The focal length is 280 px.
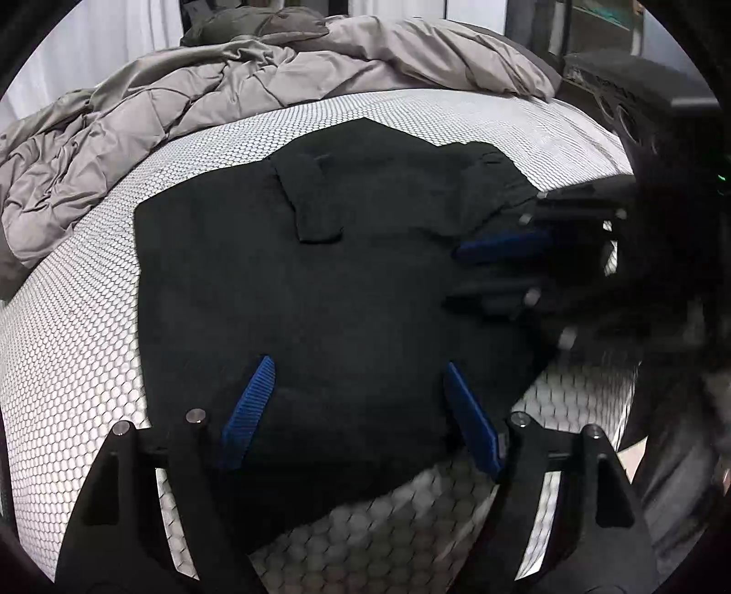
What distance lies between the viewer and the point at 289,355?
0.454ft

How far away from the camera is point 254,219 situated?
0.619 ft

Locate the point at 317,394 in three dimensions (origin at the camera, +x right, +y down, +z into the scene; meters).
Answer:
(-0.020, 0.049, 0.127)

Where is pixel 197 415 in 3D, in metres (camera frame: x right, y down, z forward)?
(-0.051, 0.039, 0.071)

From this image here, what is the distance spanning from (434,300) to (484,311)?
3.0 centimetres

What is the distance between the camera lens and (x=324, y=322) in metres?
0.150

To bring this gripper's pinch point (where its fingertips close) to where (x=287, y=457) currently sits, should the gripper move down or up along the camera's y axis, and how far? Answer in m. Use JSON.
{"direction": "down", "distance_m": 0.041}

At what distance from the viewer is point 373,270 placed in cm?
16.9

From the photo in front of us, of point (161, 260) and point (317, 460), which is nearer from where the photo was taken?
point (317, 460)

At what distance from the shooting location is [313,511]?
3.85 inches

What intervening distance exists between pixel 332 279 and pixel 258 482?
11.8 centimetres

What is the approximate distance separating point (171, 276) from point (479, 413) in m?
0.192

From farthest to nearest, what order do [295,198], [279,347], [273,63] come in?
[273,63] > [295,198] > [279,347]

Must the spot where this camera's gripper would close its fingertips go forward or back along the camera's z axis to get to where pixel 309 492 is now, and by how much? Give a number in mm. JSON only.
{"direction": "back", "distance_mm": 28}

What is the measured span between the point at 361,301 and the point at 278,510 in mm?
119

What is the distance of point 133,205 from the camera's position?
0.276 m

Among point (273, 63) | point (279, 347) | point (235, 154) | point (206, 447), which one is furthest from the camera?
point (273, 63)

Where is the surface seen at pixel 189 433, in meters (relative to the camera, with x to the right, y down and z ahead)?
(-0.051, 0.042, 0.065)

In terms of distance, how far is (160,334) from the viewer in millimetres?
138

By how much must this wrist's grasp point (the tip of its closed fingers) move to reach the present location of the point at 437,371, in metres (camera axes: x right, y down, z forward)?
(0.039, 0.006, 0.003)

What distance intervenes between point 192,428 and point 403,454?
9.1 centimetres

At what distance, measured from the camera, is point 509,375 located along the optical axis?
13.3cm

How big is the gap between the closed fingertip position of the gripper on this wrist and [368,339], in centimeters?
1.8

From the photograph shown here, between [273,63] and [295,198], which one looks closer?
[295,198]

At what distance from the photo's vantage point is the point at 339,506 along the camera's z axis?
10.1cm

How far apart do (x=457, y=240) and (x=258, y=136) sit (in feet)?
1.095
